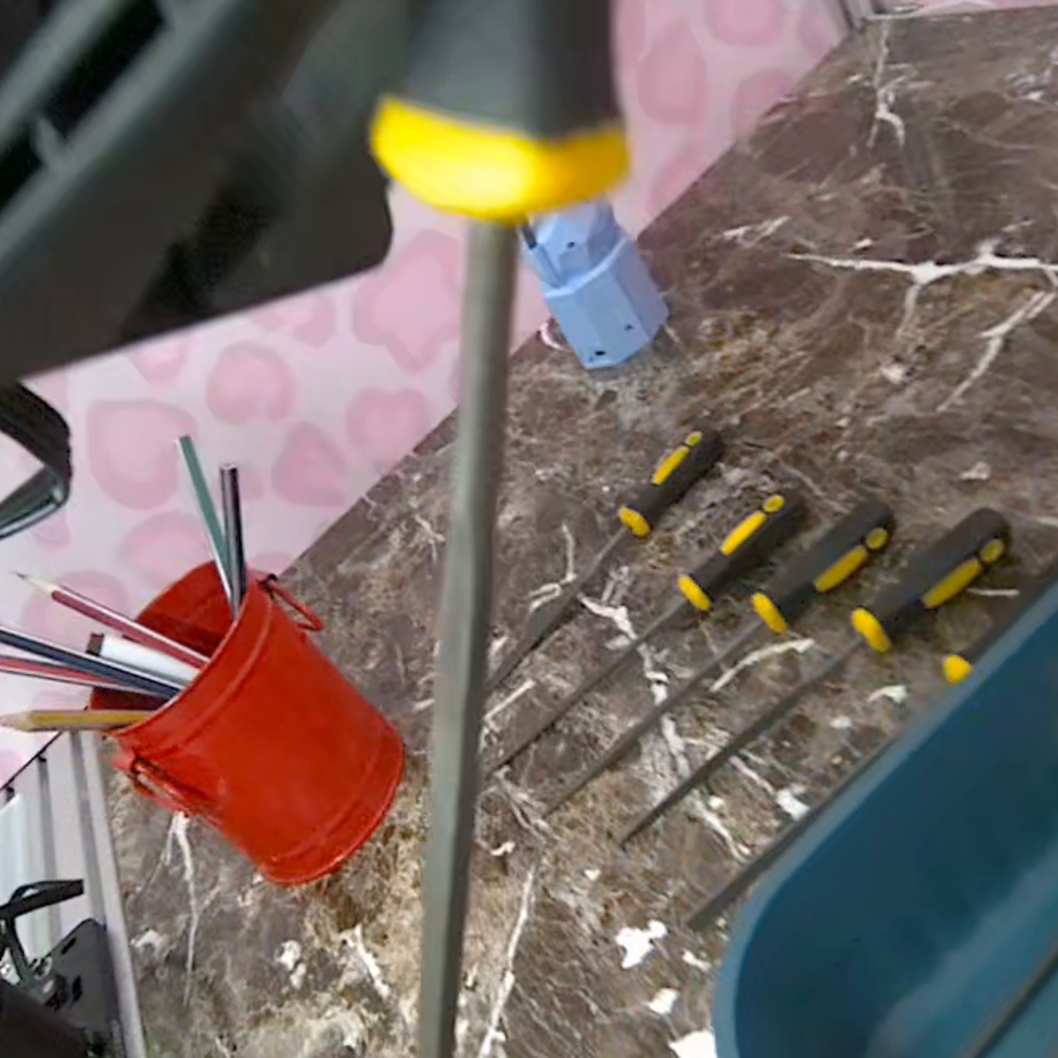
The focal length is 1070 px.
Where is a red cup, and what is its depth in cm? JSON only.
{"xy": [273, 754], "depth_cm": 46.2}
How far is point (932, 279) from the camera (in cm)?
51.6
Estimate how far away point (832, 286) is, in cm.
56.0
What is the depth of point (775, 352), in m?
0.549
